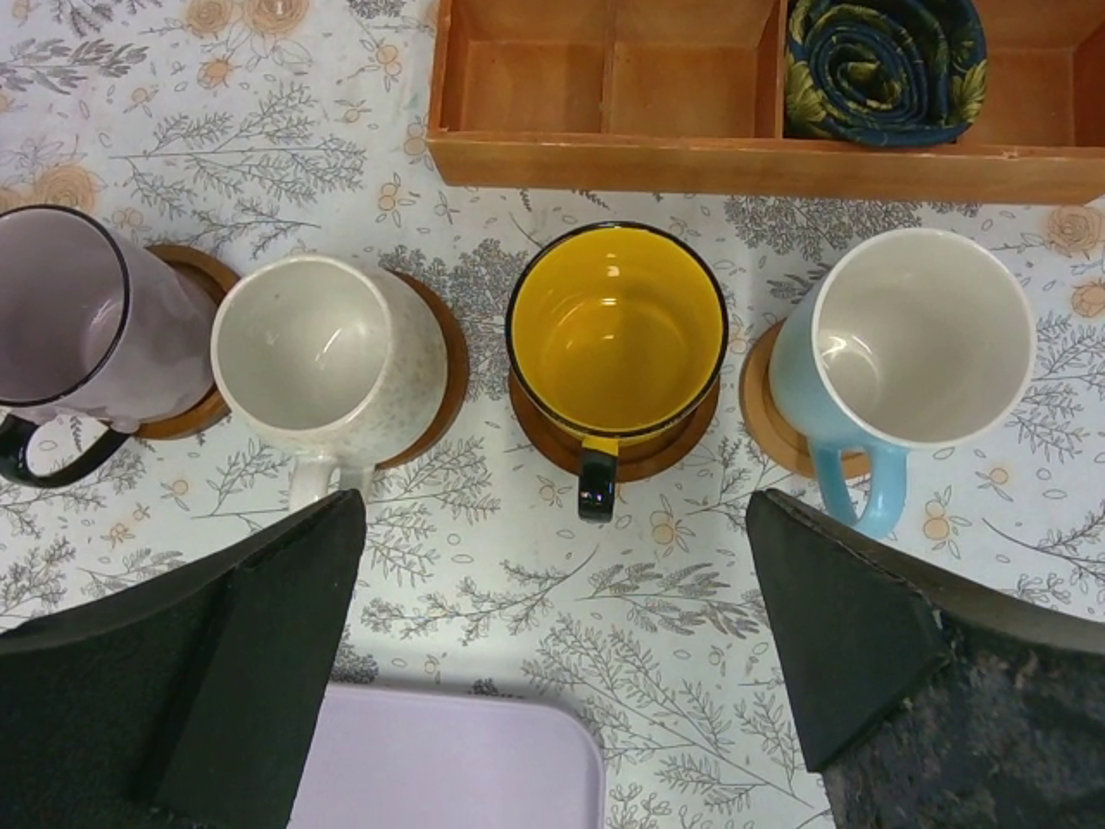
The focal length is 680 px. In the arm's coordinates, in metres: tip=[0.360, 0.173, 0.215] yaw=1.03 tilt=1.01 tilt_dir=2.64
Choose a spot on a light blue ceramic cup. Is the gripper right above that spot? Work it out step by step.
Light blue ceramic cup: pixel (907, 354)
Spot straight below the gripper: (581, 511)
Offset right in the picture ≈ 0.153 m
Offset up in the picture ≈ 0.073 m
Picture right, in the arm's axes = (cos(yaw), sin(yaw)) = (cos(1.03), sin(1.03)) = (0.515, 0.857)
Picture up, in the arm's axes = (-sin(yaw), cos(yaw)) = (-0.857, 0.515)
Move = offset right · picture right + offset up · picture up = 0.153 · (0.515, 0.857) + 0.073 · (-0.857, 0.515) = (0.016, 0.169) m
New position = tip + move = (0.360, 0.173) + (0.016, 0.169) = (0.376, 0.342) m
Distance to move = √(0.016² + 0.169²) = 0.170 m
Lined up (within 0.02 m)? 0.170 ≥ 0.02, so no
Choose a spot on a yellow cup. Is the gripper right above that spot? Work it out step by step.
Yellow cup: pixel (615, 315)
Spot straight below the gripper: (581, 511)
Offset right in the picture ≈ 0.016 m
Offset up in the picture ≈ 0.102 m
Picture right, in the arm's axes = (cos(yaw), sin(yaw)) = (cos(1.03), sin(1.03)) = (0.515, 0.857)
Picture up, in the arm's axes = (-sin(yaw), cos(yaw)) = (-0.857, 0.515)
Move = offset right · picture right + offset up · picture up = 0.016 · (0.515, 0.857) + 0.102 · (-0.857, 0.515) = (-0.079, 0.066) m
New position = tip + move = (0.360, 0.173) + (-0.079, 0.066) = (0.281, 0.239) m
Distance to move = √((-0.079)² + 0.066²) = 0.103 m
Lined up (within 0.02 m)? 0.103 ≥ 0.02, so no
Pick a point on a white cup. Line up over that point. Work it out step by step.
White cup: pixel (328, 353)
Spot straight below the gripper: (581, 511)
Offset right in the picture ≈ -0.132 m
Offset up in the picture ≈ 0.083 m
Picture right, in the arm's axes = (cos(yaw), sin(yaw)) = (cos(1.03), sin(1.03)) = (0.515, 0.857)
Picture up, in the arm's axes = (-sin(yaw), cos(yaw)) = (-0.857, 0.515)
Move = offset right · picture right + offset up · picture up = -0.132 · (0.515, 0.857) + 0.083 · (-0.857, 0.515) = (-0.139, -0.070) m
New position = tip + move = (0.360, 0.173) + (-0.139, -0.070) = (0.221, 0.103) m
Distance to move = √((-0.139)² + (-0.070)²) = 0.156 m
Lined up to begin with (within 0.02 m)? 0.156 ≥ 0.02, so no
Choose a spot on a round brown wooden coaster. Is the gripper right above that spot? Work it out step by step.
Round brown wooden coaster: pixel (458, 341)
Spot straight below the gripper: (581, 511)
Offset right in the picture ≈ -0.068 m
Offset up in the picture ≈ 0.092 m
Picture right, in the arm's axes = (cos(yaw), sin(yaw)) = (cos(1.03), sin(1.03)) = (0.515, 0.857)
Picture up, in the arm's axes = (-sin(yaw), cos(yaw)) = (-0.857, 0.515)
Move = offset right · picture right + offset up · picture up = -0.068 · (0.515, 0.857) + 0.092 · (-0.857, 0.515) = (-0.114, -0.011) m
New position = tip + move = (0.360, 0.173) + (-0.114, -0.011) = (0.246, 0.162) m
Distance to move = √((-0.114)² + (-0.011)²) = 0.115 m
Lined up (within 0.02 m)? 0.115 ≥ 0.02, so no
